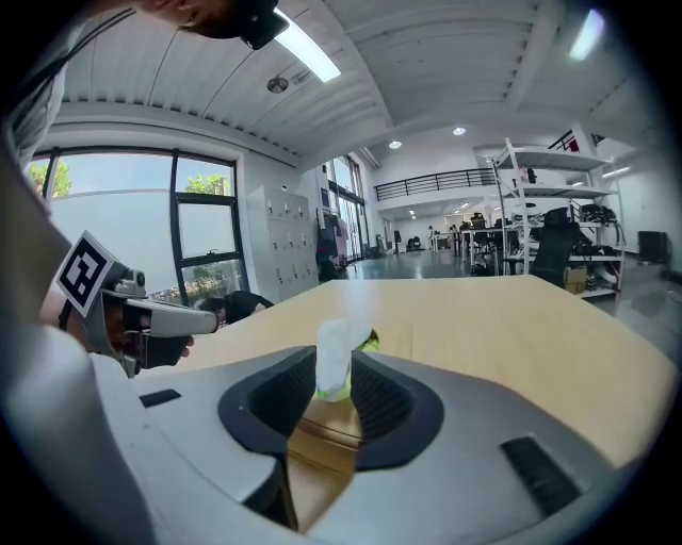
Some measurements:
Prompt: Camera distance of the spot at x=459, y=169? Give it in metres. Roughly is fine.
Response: approx. 3.11 m

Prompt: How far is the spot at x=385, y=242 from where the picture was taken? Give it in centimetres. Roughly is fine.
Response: approx. 446 cm

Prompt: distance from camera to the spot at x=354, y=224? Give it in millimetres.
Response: approx. 4299 mm

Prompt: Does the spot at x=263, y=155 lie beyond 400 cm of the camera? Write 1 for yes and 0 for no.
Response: 0

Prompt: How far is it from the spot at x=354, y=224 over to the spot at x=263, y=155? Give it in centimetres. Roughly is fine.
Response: approx. 277 cm

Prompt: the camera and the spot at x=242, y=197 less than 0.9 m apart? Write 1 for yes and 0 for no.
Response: 0

